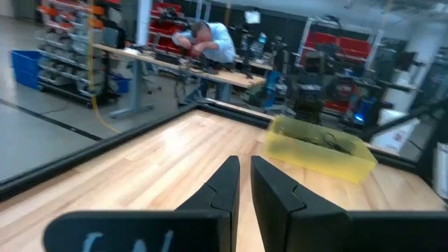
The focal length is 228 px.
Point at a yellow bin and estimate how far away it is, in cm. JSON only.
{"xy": [318, 150], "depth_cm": 52.9}
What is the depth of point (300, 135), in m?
0.719
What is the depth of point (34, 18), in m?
4.631
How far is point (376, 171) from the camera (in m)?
0.635
